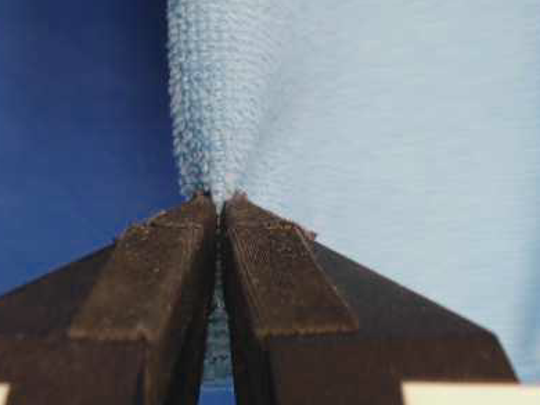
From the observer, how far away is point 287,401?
0.259ft

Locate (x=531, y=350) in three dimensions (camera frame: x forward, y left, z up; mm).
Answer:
(245, -71, -40)

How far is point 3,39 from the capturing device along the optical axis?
25.2 centimetres

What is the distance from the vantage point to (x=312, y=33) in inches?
9.48

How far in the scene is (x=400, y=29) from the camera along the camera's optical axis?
24.6cm

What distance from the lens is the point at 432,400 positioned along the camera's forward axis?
0.248 feet

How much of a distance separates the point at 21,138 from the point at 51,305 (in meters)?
0.158

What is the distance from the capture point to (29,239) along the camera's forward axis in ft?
0.802

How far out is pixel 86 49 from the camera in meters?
0.251

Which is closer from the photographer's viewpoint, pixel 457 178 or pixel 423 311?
pixel 423 311

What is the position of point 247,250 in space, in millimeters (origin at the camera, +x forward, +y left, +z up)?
(124, 3, -7)

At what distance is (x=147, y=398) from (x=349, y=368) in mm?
19

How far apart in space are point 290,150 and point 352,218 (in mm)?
26

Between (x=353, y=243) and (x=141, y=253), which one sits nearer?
(x=141, y=253)

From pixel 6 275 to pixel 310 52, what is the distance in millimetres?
105

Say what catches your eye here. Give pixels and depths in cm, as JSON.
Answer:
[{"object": "towel", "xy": [364, 71], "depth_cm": 24.5}]

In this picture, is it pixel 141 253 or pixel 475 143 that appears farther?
pixel 475 143

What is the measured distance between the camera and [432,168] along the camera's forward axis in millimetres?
247
